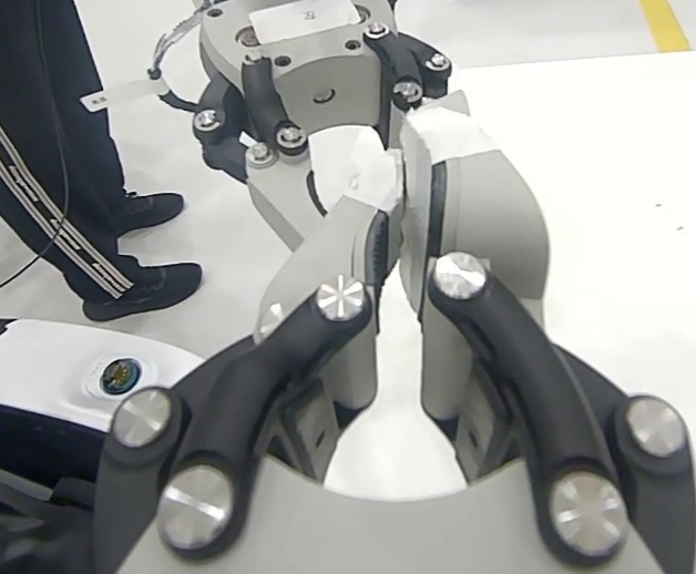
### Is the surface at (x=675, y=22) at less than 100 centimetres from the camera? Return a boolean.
false

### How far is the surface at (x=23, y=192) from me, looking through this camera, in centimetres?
roughly 101.3 centimetres

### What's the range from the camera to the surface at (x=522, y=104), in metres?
roughly 0.454 metres

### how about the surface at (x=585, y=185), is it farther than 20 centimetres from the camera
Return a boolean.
true

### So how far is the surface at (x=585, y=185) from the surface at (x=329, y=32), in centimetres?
roughly 27.2 centimetres

